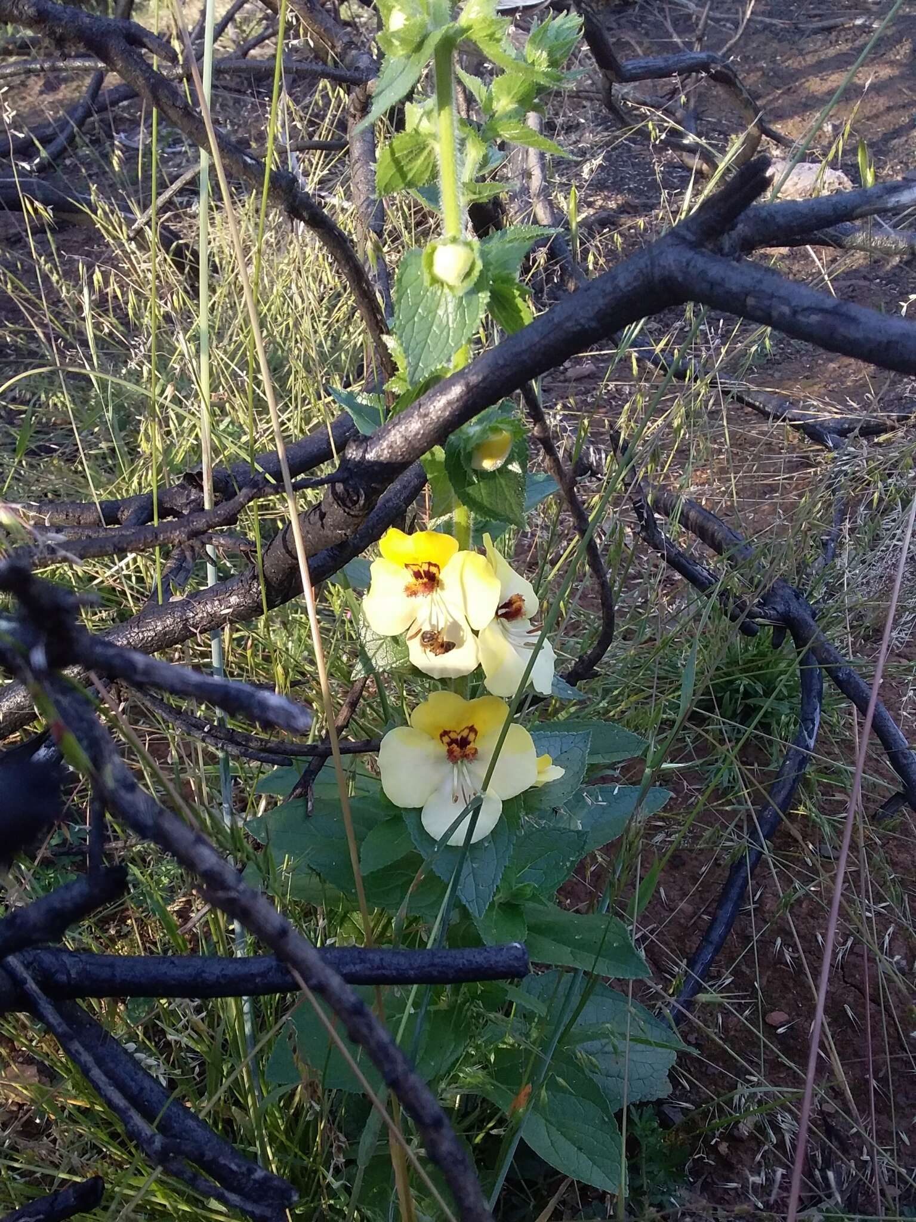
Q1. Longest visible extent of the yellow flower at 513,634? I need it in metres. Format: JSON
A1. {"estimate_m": 0.064}

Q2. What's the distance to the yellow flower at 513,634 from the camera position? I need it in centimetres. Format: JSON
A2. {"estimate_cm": 50.5}

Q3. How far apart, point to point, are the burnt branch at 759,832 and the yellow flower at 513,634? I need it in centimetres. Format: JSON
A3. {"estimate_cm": 24.5}

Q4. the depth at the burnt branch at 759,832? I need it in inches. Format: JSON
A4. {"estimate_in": 26.5}

